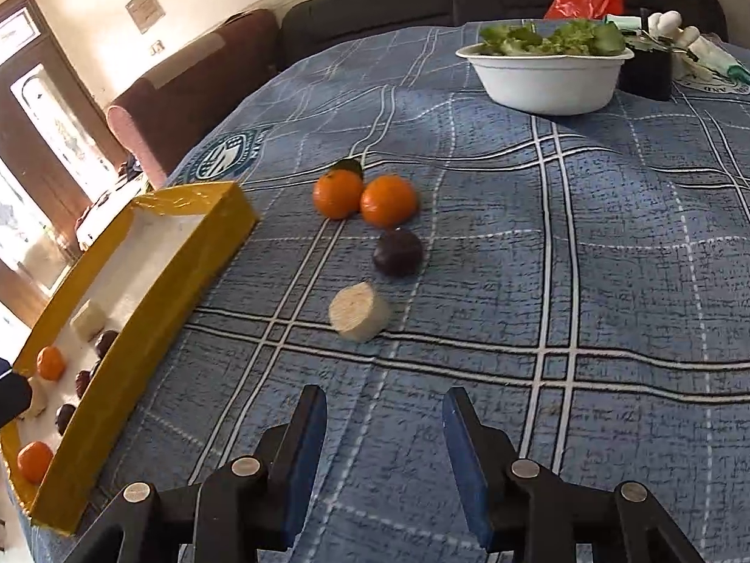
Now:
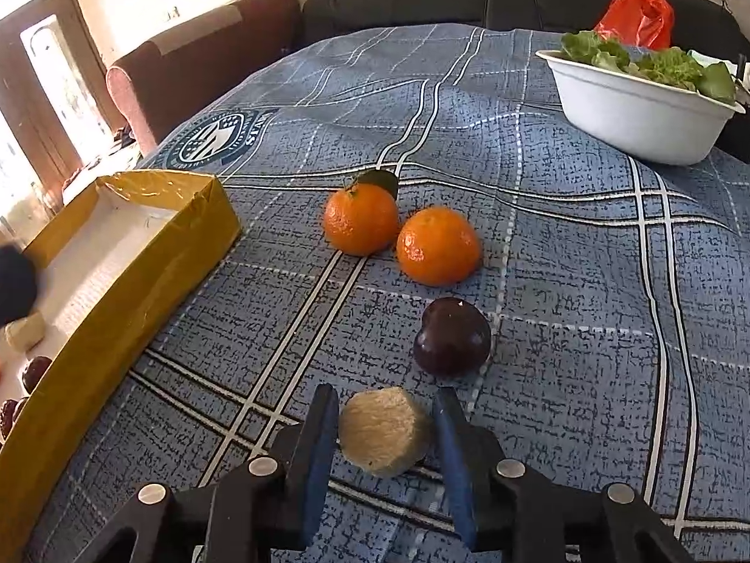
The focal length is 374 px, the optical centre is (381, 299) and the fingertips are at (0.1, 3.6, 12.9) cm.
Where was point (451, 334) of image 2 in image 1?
[394, 248]
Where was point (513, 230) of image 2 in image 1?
[440, 182]
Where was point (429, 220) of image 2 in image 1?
[379, 184]
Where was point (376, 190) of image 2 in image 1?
[346, 173]
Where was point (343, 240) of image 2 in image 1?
[328, 209]
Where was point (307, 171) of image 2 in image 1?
[300, 171]
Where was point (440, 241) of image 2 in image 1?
[386, 196]
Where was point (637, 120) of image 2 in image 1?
[537, 87]
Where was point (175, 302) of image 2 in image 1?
[214, 274]
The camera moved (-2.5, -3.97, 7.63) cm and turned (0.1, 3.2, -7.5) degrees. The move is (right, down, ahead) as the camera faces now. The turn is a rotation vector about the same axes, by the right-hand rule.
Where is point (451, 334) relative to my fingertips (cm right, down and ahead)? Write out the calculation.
Match in image 1: (394, 248)
Lens distortion: small
Without the rotation = (394, 248) rotated by (-0.1, -3.2, 7.5) degrees = (380, 249)
Parallax in y = 249 - 334 = -85 px
Pixels from centre = 249 - 299 = -50 px
Depth = (focal length · move down - pixels from centre · move ahead) / parallax = (374 · (-3.97) - (-50) · 7.63) / (-85) = (-1484.78 - (-381.5)) / (-85) = -1103.28 / (-85) = 13.0 cm
Right of the camera = (x - centre x) · depth / focal length = (451 - 381) · 13.0 / 374 = 2.4 cm
Down from the camera = (y - centre y) · depth / focal length = (334 - 299) · 13.0 / 374 = 1.2 cm
From the fingertips = (right, down, depth) - fingertips = (2.4, 1.2, 13.0) - (0.1, 3.6, 12.9) = (2.3, -2.4, 0.1) cm
Between the fingers? no
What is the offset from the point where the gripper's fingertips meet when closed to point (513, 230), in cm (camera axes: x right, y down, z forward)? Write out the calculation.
Match in image 1: (440, 182)
Lens distortion: small
Without the rotation = (440, 182) rotated by (-0.1, -3.2, 7.5) degrees = (433, 191)
Parallax in x = 433 - 513 = -80 px
Pixels from centre = 433 - 381 = 52 px
Depth = (focal length · move right - pixels from centre · move ahead) / parallax = (374 · (-2.5) - 52 · 7.63) / (-80) = (-935 - 396.76) / (-80) = -1331.76 / (-80) = 16.6 cm
Right of the camera ≈ 6.2 cm
Down from the camera ≈ -3.2 cm
From the fingertips = (right, down, depth) - fingertips = (6.2, -3.2, 16.6) - (0.1, 3.6, 12.9) = (6.1, -6.8, 3.7) cm
Between the fingers? no
